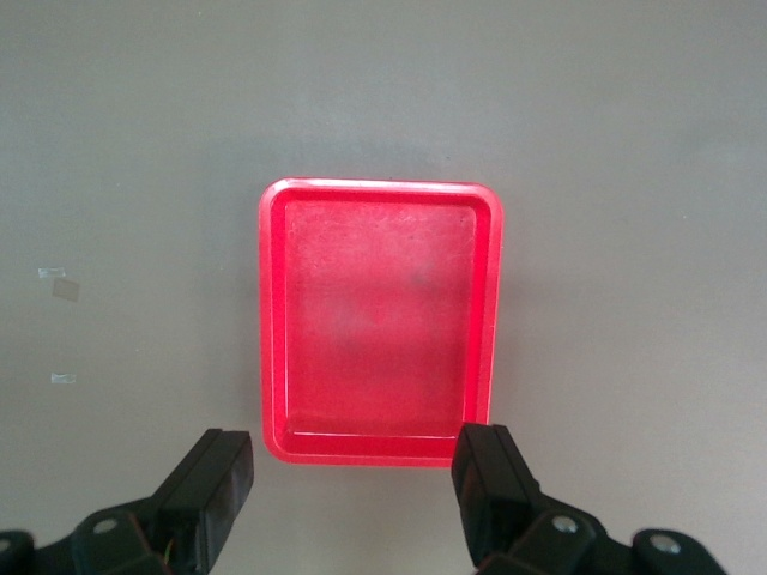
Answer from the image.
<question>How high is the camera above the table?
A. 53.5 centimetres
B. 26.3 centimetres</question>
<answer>A</answer>
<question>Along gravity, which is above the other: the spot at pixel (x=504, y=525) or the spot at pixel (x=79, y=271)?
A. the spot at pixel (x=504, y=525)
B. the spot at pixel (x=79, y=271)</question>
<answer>A</answer>
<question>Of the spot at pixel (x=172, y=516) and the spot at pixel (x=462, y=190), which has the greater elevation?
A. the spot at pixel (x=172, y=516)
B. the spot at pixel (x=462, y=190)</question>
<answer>A</answer>
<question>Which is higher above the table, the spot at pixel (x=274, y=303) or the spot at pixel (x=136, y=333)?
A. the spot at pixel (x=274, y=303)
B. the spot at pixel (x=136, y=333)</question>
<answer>A</answer>
